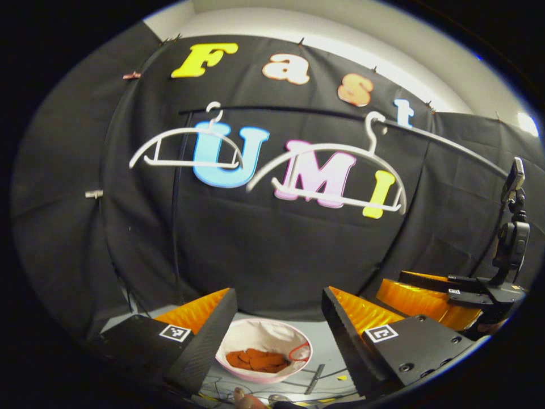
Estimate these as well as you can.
What distance separates the spot at pixel 158,93 from the camera? (in inches) Leave out the unit.
23.0
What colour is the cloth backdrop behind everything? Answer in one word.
Black
Measure the spot at pixel 158,93 to the spot at pixel 183,179, straight line. (in inches) Leave out the unit.
21.1
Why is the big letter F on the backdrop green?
The letter F is actually yellow, not green.
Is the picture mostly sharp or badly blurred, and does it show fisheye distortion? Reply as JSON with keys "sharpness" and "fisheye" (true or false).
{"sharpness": "mostly sharp", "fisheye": true}
